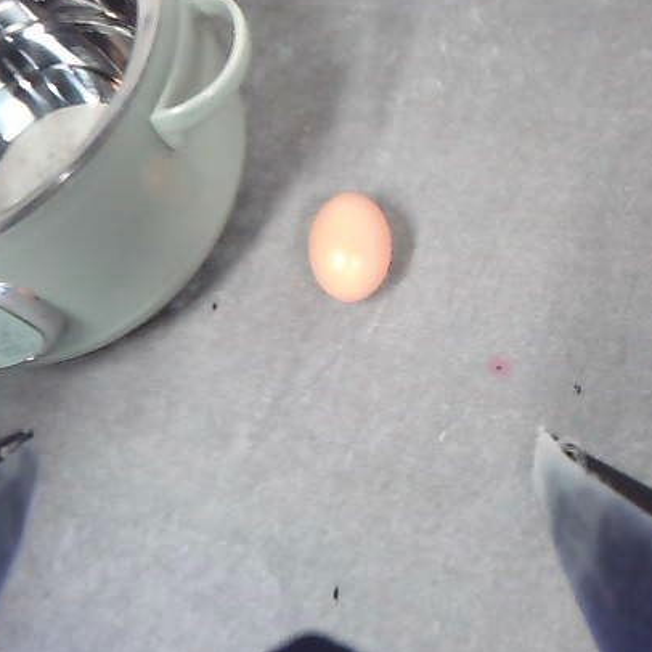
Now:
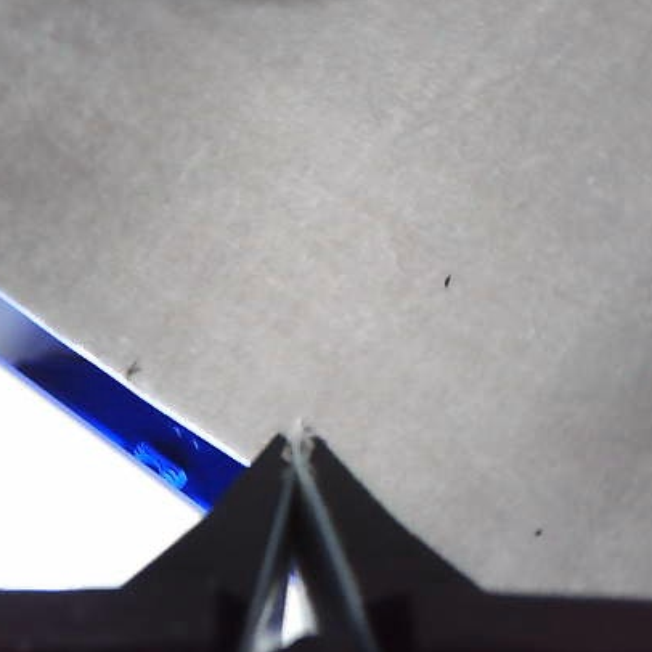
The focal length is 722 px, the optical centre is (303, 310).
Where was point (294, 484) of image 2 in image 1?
on the gripper
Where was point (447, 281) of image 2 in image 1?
[336, 593]
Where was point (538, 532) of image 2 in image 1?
out of view
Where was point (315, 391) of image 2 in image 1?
out of view
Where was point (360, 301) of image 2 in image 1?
[256, 644]
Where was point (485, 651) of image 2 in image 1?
on the gripper
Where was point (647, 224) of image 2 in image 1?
[513, 464]
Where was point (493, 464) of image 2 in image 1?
out of view
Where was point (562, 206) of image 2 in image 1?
[424, 472]
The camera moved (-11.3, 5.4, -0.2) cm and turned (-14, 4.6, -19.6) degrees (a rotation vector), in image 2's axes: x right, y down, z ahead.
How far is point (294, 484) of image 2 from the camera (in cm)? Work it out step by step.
Match in image 1: it moves with the camera, so can't triangulate
Estimated depth ~ 10.8 cm
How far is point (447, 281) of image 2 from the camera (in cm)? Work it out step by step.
Match in image 1: (336, 593)
Lens distortion: small
Corrected for the turn = (336, 593) rotated by (14, -4.6, 19.6) degrees = (216, 393)
Disparity in x = 216 - 447 = -231 px
Pixels from centre = 216 - 303 = -87 px
Depth = (focal length * move right - pixels from centre * move ahead) / disparity = (722 * (-11.3) - (-87) * (-0.2)) / (-231) = (-8158.6 - 17.4) / (-231) = -8176 / (-231) = 35.4 cm
